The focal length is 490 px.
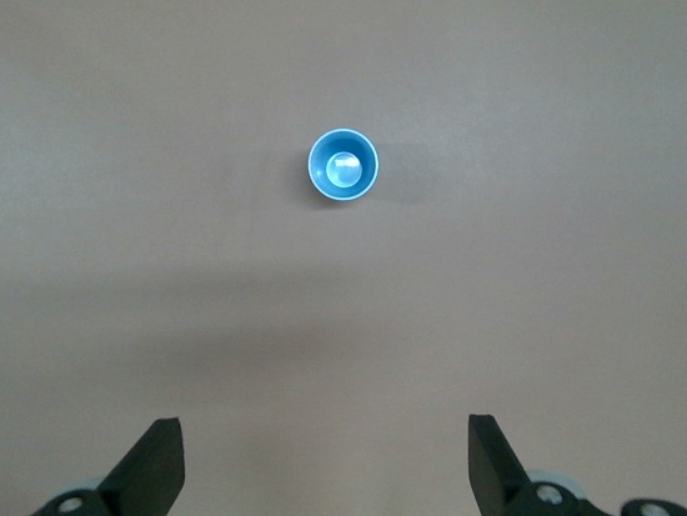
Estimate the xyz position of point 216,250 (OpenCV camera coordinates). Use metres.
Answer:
(-0.171, -0.010, 0.660)

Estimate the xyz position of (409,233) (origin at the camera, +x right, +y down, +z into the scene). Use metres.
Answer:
(0.089, -0.034, 0.649)

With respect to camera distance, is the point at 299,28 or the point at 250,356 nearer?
the point at 299,28

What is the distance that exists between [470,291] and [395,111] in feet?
0.858

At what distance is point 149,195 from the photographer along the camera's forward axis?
65.3cm

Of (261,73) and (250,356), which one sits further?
(250,356)

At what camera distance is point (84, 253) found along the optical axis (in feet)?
2.180

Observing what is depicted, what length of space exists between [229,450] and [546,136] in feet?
2.018

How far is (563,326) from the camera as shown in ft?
2.159

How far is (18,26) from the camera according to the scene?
0.630 meters

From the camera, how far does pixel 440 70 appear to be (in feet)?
2.036

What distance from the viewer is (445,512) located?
698mm

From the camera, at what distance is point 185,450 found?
0.696 m

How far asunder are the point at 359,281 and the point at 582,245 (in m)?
0.307

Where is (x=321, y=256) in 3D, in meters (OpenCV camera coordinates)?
(-0.029, -0.002, 0.657)

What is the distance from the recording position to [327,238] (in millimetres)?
654

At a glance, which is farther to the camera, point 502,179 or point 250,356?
point 250,356

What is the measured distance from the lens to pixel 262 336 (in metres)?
0.673

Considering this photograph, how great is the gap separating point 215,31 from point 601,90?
0.510m

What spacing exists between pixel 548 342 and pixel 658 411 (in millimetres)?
190

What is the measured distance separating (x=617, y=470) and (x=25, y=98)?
0.964m
